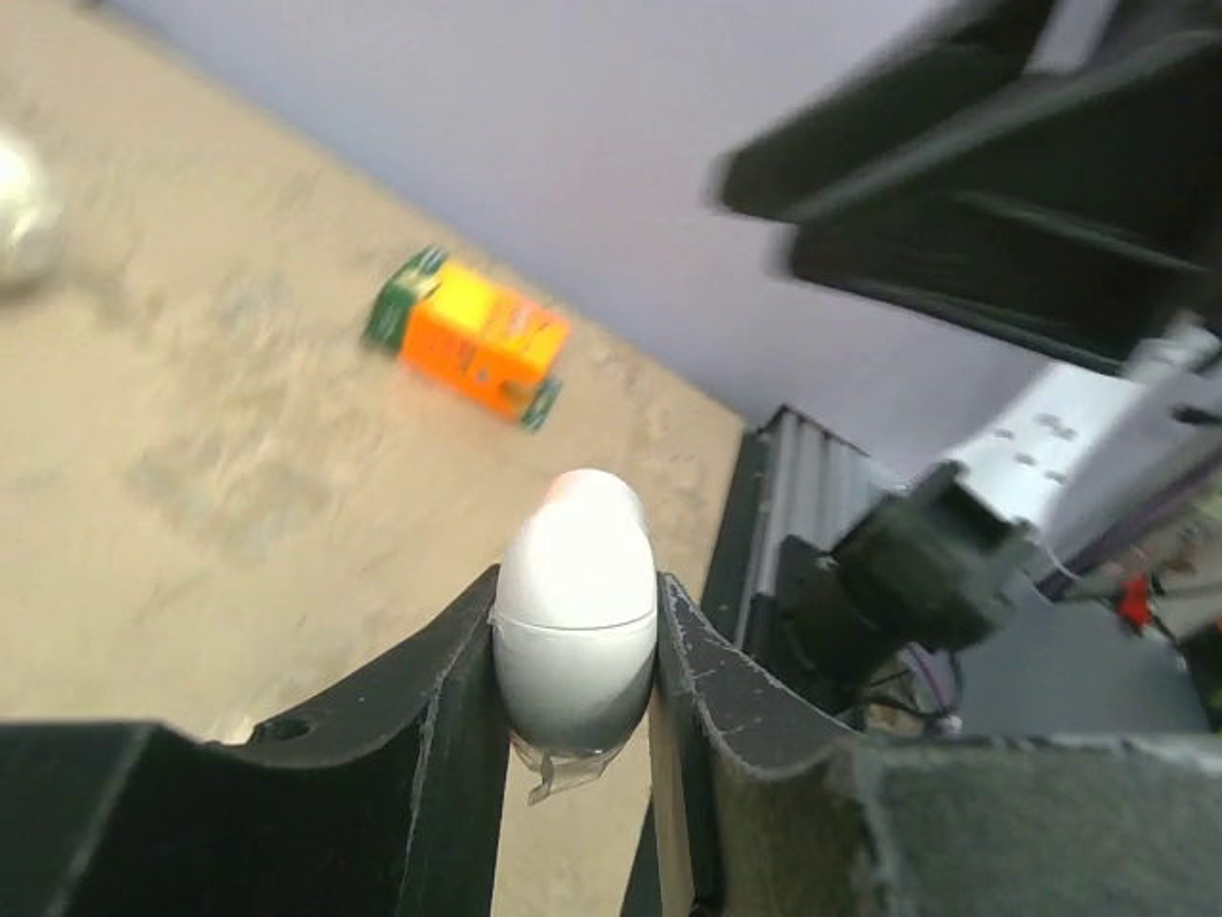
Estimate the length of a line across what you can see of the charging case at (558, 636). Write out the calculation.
Physical size ≈ 2.4 cm
Edge pixels: (493, 636), (655, 636)
Size in the image = 655 − 493 = 162 px
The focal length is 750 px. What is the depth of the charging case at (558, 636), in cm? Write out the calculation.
Distance = focal length × physical size / size in the image = 750 × 2.4 / 162 = 11.1 cm
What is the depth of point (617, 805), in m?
0.350
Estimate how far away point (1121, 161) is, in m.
0.143
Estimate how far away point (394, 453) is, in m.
0.436
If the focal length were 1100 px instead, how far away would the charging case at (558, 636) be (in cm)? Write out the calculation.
Distance = focal length × physical size / size in the image = 1100 × 2.4 / 162 = 16.3 cm
